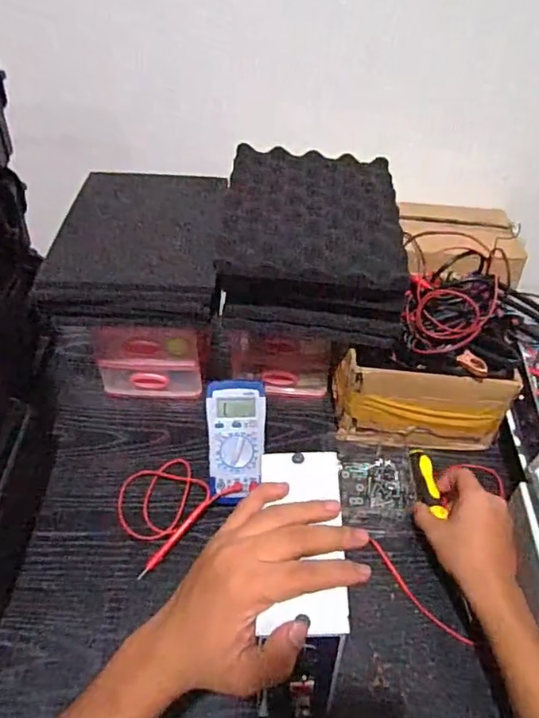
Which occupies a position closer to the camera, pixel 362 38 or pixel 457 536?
pixel 457 536

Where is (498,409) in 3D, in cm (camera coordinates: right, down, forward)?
(27.3, 6.1, 62.3)

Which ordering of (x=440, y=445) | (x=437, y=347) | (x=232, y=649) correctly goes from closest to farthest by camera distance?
(x=232, y=649)
(x=437, y=347)
(x=440, y=445)

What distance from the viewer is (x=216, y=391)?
62.8cm

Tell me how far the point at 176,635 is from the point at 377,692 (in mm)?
250

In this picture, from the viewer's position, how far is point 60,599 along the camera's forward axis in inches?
22.27

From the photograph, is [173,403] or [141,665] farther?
[173,403]

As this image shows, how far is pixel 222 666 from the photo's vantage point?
0.340 meters

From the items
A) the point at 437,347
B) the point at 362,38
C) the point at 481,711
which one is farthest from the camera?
the point at 362,38

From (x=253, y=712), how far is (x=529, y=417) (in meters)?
0.417

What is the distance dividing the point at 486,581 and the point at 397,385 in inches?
9.05

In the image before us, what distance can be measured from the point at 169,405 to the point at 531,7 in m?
1.180

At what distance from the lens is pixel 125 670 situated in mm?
362

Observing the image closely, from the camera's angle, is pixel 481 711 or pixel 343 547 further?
pixel 481 711

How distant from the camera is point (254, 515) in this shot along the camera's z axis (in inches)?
15.29

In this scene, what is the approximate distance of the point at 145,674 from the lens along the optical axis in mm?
355

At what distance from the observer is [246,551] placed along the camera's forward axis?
366 millimetres

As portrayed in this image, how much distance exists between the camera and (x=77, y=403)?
749 mm

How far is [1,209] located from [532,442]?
26.25 inches

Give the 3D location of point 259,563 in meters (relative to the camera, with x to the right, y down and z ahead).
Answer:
(-0.006, 0.138, 0.361)

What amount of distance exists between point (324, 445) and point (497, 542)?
237 millimetres

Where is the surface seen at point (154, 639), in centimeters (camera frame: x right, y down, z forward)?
(-7.7, 19.3, 37.0)

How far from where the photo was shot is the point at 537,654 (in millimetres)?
436
